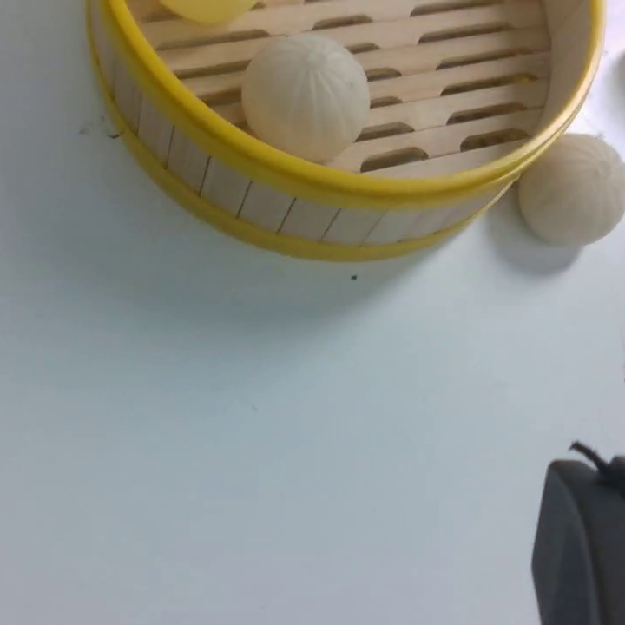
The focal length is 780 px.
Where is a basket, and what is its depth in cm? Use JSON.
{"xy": [481, 66], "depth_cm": 36.3}
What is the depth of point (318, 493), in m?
0.315
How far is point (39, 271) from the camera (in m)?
0.318
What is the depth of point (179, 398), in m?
0.315
